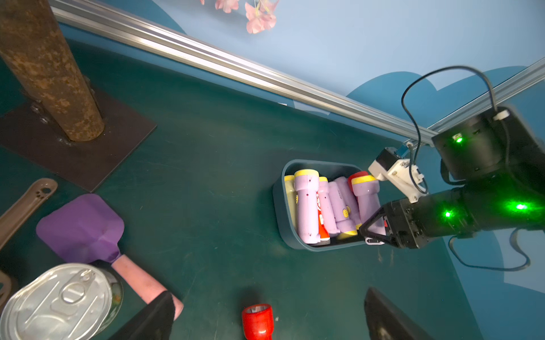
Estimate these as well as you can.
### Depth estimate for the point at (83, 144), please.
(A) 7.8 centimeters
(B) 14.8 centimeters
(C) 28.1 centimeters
C

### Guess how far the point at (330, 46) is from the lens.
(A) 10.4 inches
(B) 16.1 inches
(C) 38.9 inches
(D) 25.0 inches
B

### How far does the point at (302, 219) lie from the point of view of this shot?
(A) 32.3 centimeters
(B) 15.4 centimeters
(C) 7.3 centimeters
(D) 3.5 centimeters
A

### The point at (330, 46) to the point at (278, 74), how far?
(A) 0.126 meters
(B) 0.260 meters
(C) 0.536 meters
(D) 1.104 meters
A

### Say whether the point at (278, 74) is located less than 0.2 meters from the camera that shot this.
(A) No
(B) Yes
A

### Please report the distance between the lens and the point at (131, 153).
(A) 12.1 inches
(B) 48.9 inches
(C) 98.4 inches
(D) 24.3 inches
A

